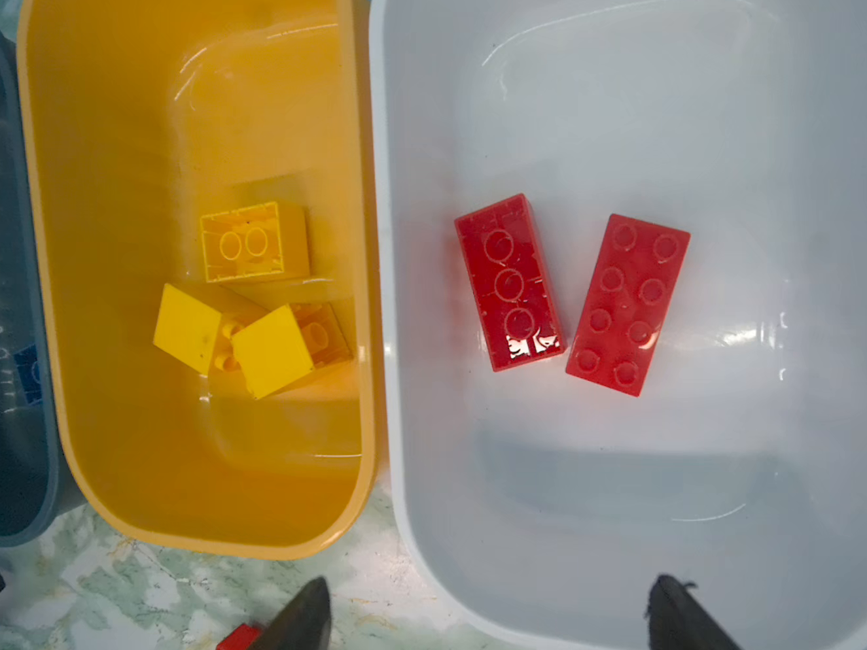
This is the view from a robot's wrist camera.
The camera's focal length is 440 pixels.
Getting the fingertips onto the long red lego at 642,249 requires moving 64 millimeters to the right, 44 millimeters up and 109 millimeters forward.
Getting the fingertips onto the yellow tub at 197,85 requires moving 155 millimeters to the left, 102 millimeters up and 216 millimeters forward.
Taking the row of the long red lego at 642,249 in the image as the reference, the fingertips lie below it.
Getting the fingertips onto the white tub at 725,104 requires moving 99 millimeters to the right, 92 millimeters up and 138 millimeters forward.
